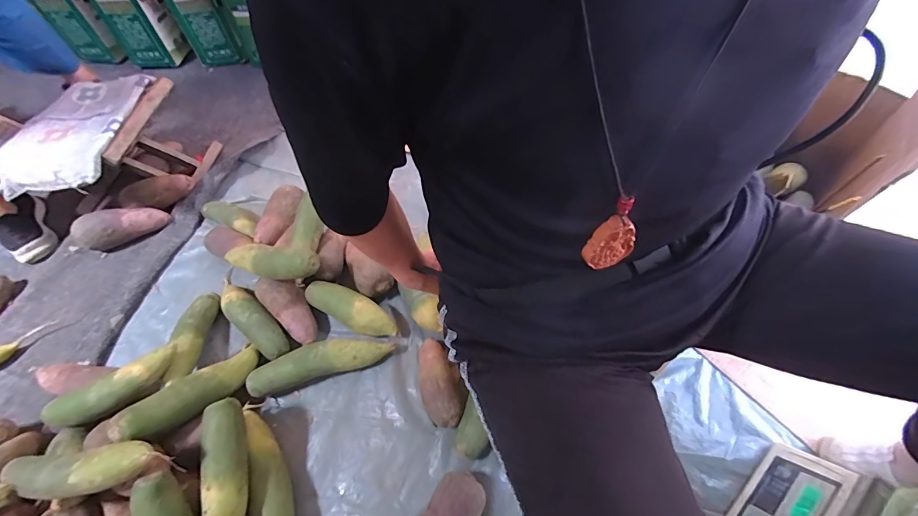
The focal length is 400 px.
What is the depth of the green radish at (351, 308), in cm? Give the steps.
Opposite edges: (306, 287), (398, 333)
True size ≈ 18.8 cm
Apparent size = √((398 - 306)² + (333 - 287)²) = 103 px
Depth = focal length × true size / apparent size = 400 × 18.8 / 103 = 73.0 cm
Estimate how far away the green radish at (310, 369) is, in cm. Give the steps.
Opposite edges: (246, 387), (393, 342)
True size ≈ 26.9 cm
Apparent size = √((393 - 246)² + (387 - 342)²) = 154 px
Depth = focal length × true size / apparent size = 400 × 26.9 / 154 = 69.9 cm
